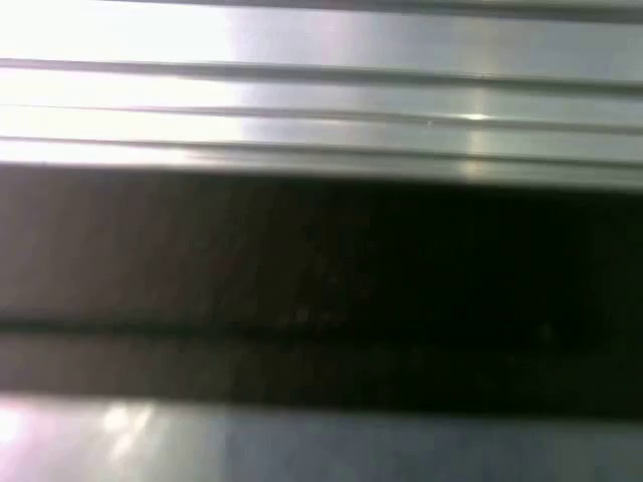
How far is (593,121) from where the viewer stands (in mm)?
202

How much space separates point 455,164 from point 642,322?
0.112m

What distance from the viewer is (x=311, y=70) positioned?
0.198m

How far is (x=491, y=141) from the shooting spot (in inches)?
7.94

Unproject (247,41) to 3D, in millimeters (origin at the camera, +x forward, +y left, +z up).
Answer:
(198, 36, 103)

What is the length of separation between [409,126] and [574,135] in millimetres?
85

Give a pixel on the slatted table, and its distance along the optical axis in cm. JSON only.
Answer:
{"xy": [322, 111], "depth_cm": 20.1}

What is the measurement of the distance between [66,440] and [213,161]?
0.141 metres

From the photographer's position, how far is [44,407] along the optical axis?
0.172 m

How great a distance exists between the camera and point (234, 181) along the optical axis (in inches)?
7.79

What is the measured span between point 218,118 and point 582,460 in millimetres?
227

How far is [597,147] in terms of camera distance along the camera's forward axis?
20.2 cm

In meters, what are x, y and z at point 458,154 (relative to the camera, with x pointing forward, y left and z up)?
(0.201, -0.070, 0.047)

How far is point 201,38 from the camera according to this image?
0.198m

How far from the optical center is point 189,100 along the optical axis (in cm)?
20.0
